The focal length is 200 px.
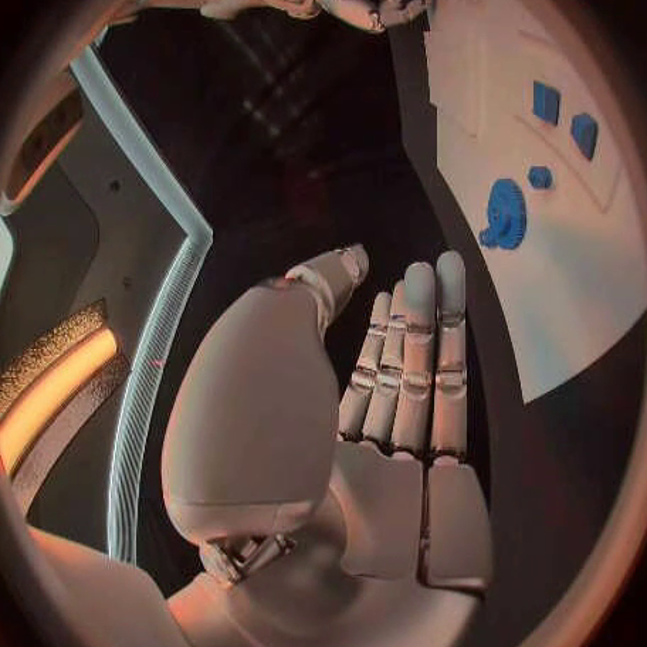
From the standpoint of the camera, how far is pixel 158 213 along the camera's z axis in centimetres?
121.8

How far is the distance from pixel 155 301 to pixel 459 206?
1.90 meters

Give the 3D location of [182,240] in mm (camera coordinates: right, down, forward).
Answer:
(-1284, -616, 1421)

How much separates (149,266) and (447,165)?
1917mm

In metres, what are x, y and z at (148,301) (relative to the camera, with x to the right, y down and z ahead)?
(-1.431, -0.153, 1.182)

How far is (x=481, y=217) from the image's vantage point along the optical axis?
20.6 cm

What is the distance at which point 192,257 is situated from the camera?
1.50m

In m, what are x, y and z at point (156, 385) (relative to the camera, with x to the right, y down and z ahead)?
(-1.389, 0.405, 1.211)

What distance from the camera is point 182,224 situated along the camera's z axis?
1433 millimetres

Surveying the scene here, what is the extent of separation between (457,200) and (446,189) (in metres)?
0.06

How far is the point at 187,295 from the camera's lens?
1472 mm

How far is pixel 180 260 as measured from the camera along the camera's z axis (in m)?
1.42

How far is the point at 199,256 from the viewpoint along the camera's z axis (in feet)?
5.13

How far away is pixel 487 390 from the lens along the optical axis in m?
0.24

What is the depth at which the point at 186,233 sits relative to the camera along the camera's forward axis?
1.47 metres
